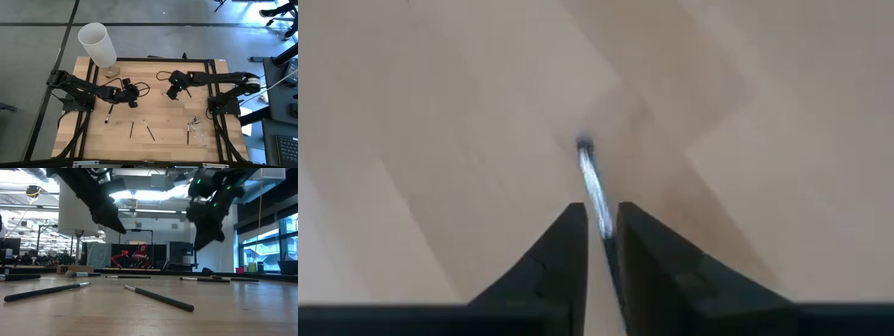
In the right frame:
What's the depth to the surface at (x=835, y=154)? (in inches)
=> Its depth is about 7.6 in.
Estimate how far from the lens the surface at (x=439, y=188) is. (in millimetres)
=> The surface at (x=439, y=188) sits about 217 mm away.
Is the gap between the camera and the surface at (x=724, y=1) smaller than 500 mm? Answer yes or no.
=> Yes.
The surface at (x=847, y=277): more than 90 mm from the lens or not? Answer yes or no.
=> Yes.
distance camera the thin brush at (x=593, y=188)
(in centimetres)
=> About 20.4 cm.
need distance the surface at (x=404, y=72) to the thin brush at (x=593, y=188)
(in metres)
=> Approximately 0.134 m.
